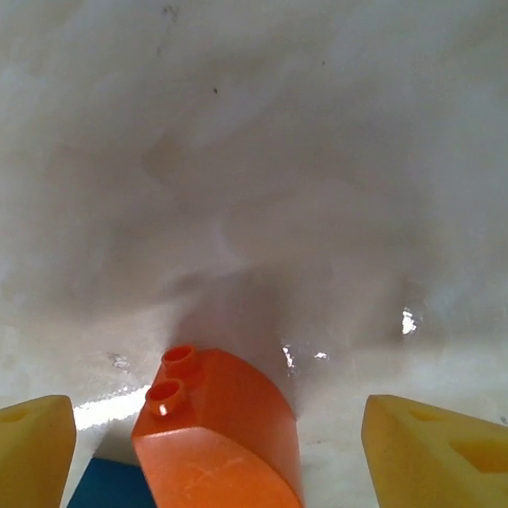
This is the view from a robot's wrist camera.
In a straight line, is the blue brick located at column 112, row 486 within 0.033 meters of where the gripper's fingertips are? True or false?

false

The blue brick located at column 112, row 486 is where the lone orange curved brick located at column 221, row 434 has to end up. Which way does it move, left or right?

left

